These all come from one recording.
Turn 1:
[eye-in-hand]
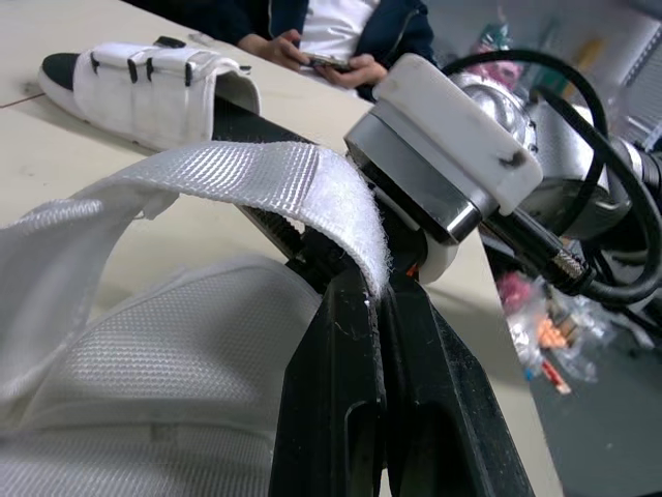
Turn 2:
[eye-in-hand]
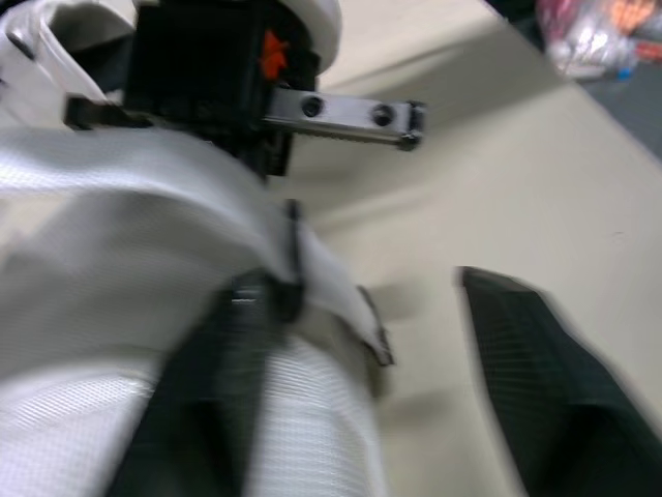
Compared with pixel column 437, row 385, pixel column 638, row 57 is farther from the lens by 98.6 centimeters.
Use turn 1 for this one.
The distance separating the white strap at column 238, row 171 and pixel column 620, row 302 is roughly 11.3 centimeters.
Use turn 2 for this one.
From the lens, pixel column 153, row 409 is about 6.1 centimeters away.
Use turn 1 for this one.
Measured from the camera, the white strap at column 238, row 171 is 8.4 centimeters away.
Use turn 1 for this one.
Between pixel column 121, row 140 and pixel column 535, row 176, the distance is 31.0 centimeters.
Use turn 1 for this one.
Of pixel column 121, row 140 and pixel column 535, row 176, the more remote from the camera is pixel column 121, row 140.
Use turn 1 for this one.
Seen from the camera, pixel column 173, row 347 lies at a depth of 9.9 centimeters.
